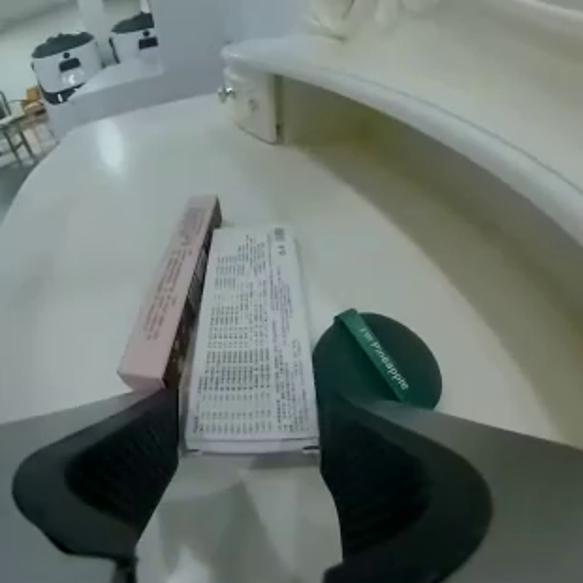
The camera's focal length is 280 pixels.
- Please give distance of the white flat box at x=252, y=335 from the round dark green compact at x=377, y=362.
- ~0.053 m
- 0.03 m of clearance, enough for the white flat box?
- Nope
